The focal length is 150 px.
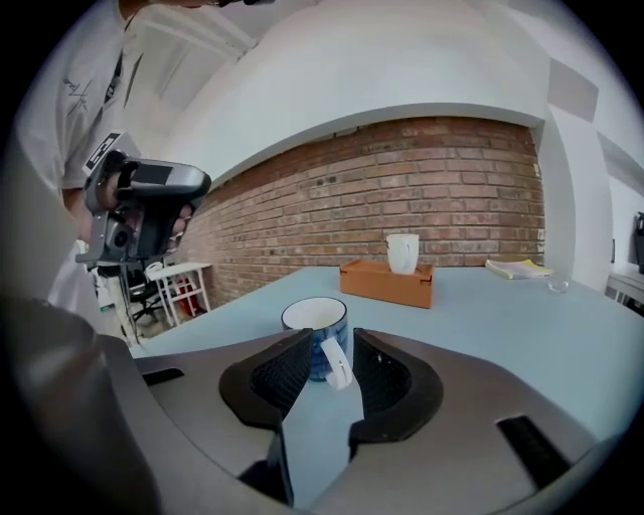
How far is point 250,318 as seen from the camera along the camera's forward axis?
12.76 inches

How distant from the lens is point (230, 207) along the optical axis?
1.065 m

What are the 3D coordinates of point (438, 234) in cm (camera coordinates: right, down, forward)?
(46.3, -8.7, 54.1)

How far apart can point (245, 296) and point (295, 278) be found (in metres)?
0.221

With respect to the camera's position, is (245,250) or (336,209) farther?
(245,250)

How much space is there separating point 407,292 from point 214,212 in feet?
5.134

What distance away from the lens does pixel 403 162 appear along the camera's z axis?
1.798 feet

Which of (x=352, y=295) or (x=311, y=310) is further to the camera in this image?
(x=352, y=295)

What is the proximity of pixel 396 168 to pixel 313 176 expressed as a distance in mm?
406

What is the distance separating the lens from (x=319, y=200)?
742 millimetres

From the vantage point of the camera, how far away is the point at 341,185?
2.233 feet

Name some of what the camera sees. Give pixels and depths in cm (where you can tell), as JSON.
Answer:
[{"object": "pale blue table", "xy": [523, 333]}, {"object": "orange-brown box", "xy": [387, 285], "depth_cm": 33.9}]

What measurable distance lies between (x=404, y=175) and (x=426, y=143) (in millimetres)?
182

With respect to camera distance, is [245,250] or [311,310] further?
[245,250]

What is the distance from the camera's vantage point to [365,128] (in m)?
0.575

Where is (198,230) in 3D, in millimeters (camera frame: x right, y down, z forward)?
(-1427, -282, 1404)

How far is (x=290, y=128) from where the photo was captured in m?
0.589

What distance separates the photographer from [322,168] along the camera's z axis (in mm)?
703
